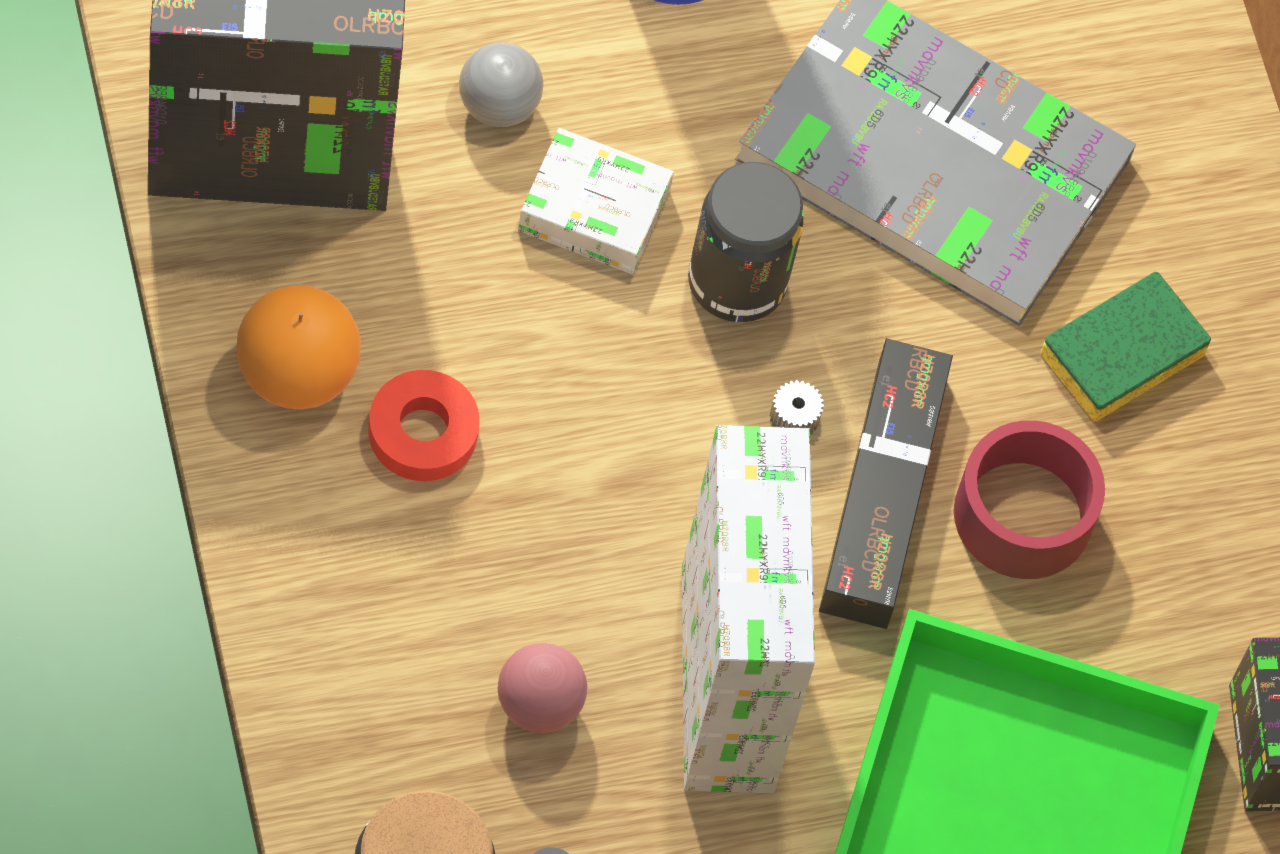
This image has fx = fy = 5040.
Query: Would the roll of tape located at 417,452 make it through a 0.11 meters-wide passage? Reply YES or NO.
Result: YES
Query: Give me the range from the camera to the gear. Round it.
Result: 3.3 meters
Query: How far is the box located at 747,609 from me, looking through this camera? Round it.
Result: 3.0 meters
